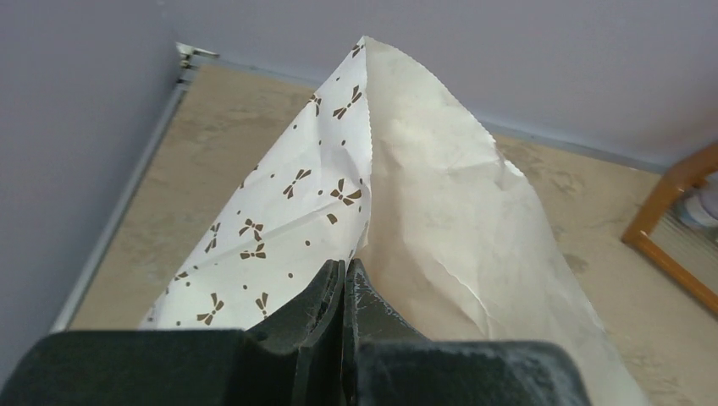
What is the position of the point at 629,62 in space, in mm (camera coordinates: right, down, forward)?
(321, -175, 436)

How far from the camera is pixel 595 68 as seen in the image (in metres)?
0.453

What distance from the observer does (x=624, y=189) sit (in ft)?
1.833

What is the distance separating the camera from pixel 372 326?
8.2 cm

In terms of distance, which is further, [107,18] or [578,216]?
[578,216]

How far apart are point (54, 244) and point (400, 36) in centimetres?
47.2

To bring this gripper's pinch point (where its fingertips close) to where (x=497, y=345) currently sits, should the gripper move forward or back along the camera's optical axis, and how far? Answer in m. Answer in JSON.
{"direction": "back", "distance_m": 0.114}

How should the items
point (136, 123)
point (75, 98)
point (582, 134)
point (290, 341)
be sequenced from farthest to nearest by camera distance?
1. point (582, 134)
2. point (136, 123)
3. point (75, 98)
4. point (290, 341)

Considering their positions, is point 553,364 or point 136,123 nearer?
point 553,364

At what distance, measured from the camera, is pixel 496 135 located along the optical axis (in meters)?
0.564

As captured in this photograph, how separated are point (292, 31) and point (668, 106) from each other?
517mm

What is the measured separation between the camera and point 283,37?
1.658ft

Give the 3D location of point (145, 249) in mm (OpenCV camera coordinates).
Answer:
(-256, 50, 424)

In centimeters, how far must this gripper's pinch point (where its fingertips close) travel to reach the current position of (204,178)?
38.1

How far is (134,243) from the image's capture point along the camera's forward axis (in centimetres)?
42.4

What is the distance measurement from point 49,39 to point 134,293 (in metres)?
0.266

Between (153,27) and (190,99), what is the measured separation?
0.102 meters

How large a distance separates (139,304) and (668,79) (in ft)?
2.243

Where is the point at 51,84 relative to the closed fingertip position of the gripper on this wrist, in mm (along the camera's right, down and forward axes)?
(-298, -143, 203)

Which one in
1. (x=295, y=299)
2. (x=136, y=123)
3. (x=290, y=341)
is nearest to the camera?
(x=290, y=341)

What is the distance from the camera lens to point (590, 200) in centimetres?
54.2

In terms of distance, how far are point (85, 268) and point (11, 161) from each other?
5.91 inches

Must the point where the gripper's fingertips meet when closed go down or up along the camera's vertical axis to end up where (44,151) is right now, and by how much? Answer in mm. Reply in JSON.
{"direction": "up", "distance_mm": 79}

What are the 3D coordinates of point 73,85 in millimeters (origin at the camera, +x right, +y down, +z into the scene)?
(-305, -127, 378)

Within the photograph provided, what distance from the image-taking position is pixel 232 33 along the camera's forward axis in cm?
51.5

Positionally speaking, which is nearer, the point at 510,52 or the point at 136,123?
the point at 510,52

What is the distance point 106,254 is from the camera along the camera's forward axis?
435 millimetres
